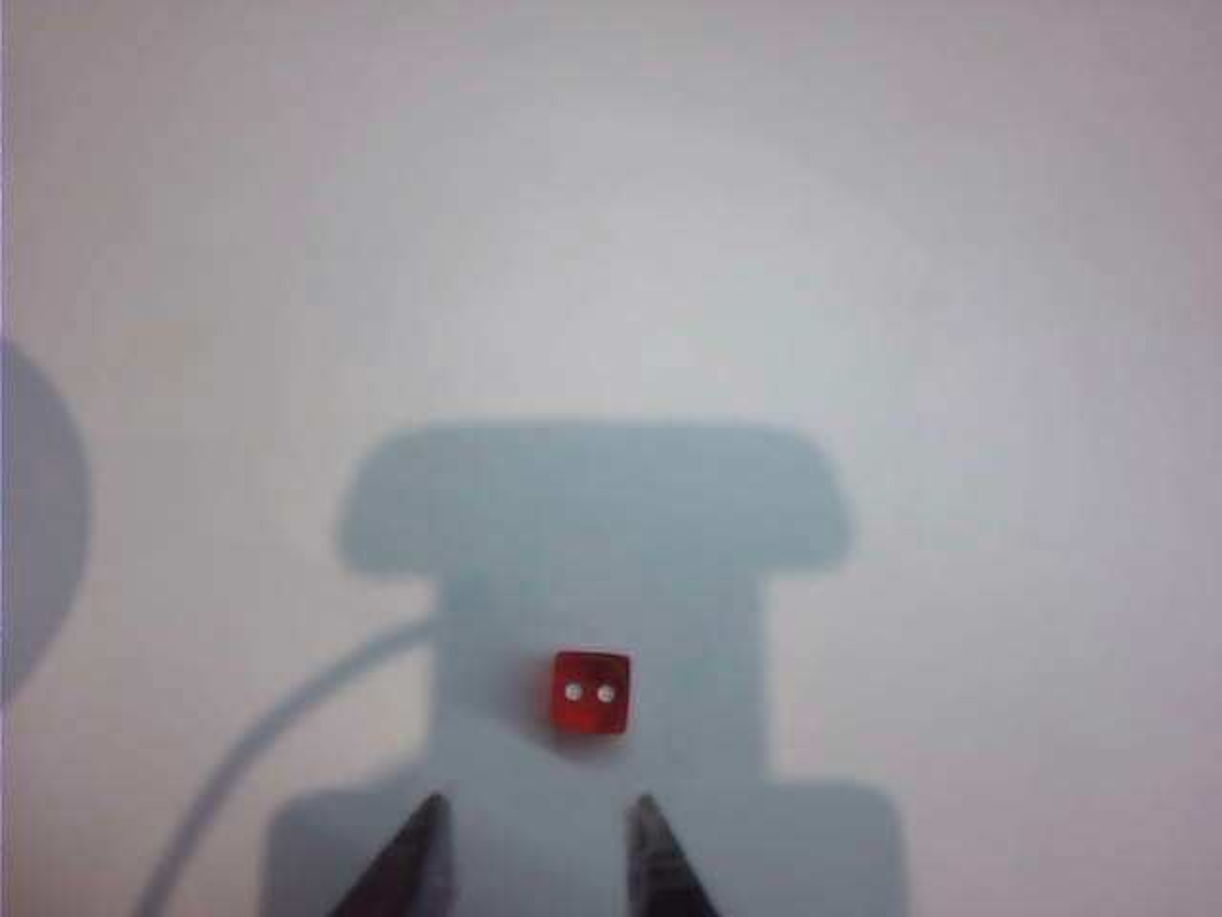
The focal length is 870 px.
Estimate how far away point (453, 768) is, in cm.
14.0
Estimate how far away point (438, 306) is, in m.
0.158
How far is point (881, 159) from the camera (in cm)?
16.8
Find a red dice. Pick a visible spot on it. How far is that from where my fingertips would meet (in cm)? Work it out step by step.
Where the fingertips would meet: at (540, 794), depth ~ 9.6 cm
Red dice: at (592, 682), depth ~ 13.5 cm
Forward = object depth - fingertip depth = 13.5 - 9.6 = 3.9 cm
Right of the fingertips ~ 0.4 cm
Down from the fingertips ~ -0.2 cm
Distance = sqrt(forward**2 + right**2 + down**2) = sqrt(3.9**2 + 0.4**2 + (-0.2)**2) = 3.9 cm
